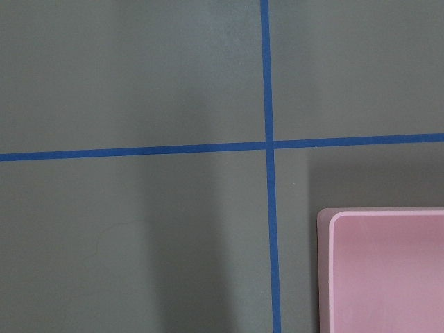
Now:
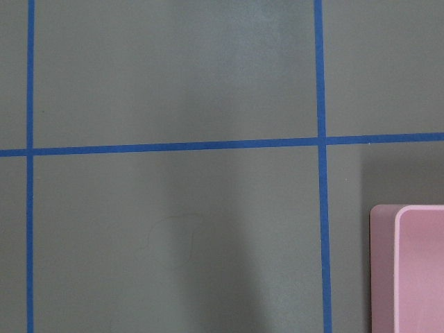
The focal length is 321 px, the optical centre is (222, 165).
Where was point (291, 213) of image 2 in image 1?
[240, 218]
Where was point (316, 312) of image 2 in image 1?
[265, 317]
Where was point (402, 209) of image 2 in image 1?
[336, 216]
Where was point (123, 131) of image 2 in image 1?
[70, 136]
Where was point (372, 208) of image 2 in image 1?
[319, 212]
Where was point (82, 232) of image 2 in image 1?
[29, 241]
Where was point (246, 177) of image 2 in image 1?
[195, 183]
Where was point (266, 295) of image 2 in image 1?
[216, 301]
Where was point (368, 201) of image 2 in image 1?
[315, 205]
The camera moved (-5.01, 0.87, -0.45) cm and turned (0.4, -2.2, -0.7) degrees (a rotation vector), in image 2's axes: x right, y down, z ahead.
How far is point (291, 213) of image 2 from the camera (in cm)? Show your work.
Match in image 1: (240, 218)
Lens distortion: small
Corrected for the turn = (240, 218) rotated by (-0.4, 2.2, 0.7) degrees = (252, 221)
Disparity in x = 252 − 291 = -39 px
Pixels from centre = 252 − 222 = 30 px
Depth = (focal length × move right − pixels from centre × move ahead) / disparity = (321 × (-5.01) − 30 × (-0.45)) / (-39) = (-1608.21 − (-13.5)) / (-39) = -1594.71 / (-39) = 40.9 cm
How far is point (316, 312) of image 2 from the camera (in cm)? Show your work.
Match in image 1: (265, 317)
Lens distortion: small
Corrected for the turn = (265, 317) rotated by (-0.4, 2.2, 0.7) degrees = (276, 321)
Disparity in x = 276 − 316 = -40 px
Pixels from centre = 276 − 222 = 54 px
Depth = (focal length × move right − pixels from centre × move ahead) / disparity = (321 × (-5.01) − 54 × (-0.45)) / (-40) = (-1608.21 − (-24.3)) / (-40) = -1583.91 / (-40) = 39.6 cm
